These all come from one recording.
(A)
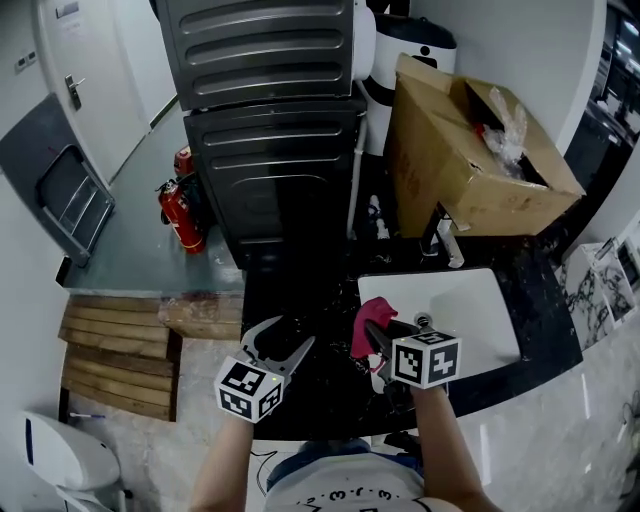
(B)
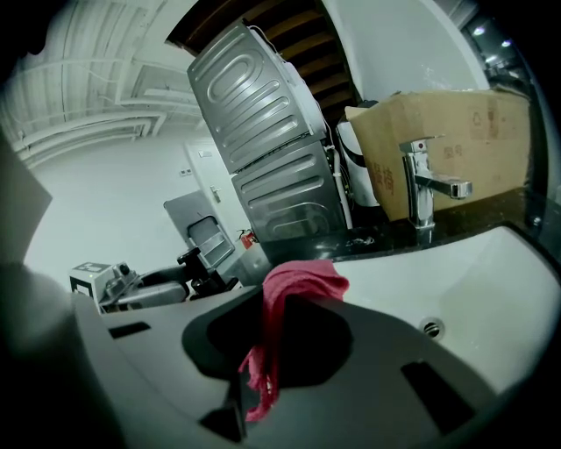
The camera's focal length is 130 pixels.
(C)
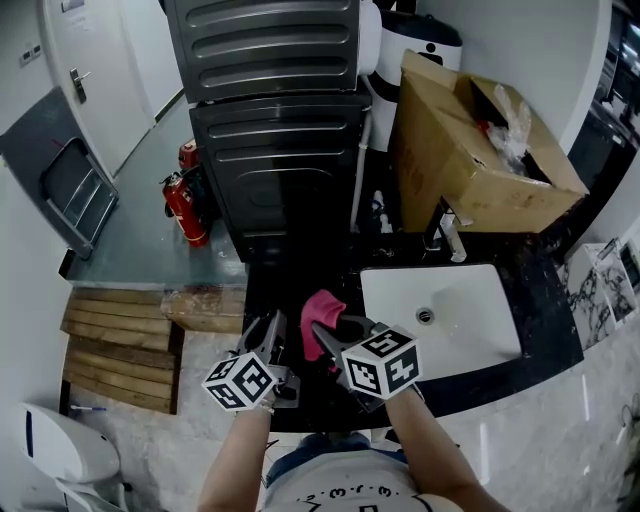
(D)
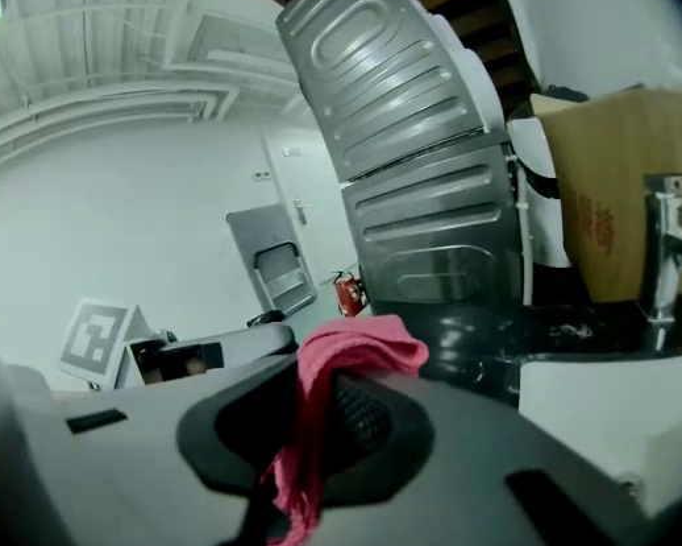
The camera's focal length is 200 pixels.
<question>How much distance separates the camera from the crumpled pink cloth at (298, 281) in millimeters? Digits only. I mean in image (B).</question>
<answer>94</answer>
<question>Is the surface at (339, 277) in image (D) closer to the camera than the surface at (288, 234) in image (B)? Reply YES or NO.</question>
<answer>NO</answer>
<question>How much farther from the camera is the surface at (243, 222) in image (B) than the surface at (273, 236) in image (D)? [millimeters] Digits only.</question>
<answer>828</answer>
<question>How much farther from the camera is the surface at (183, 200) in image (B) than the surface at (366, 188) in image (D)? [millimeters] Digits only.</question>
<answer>977</answer>
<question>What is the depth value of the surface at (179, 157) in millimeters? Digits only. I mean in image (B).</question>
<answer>1746</answer>
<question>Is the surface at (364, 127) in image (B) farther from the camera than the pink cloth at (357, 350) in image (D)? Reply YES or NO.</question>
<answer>YES</answer>
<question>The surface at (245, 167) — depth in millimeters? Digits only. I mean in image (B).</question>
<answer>640</answer>
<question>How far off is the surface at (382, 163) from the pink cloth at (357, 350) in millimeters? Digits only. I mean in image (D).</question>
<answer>577</answer>
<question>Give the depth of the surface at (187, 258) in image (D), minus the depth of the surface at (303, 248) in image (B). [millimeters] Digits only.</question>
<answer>1090</answer>
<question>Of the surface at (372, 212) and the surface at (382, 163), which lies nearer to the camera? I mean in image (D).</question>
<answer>surface at (382, 163)</answer>
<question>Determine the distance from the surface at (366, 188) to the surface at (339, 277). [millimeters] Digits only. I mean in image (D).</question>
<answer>586</answer>
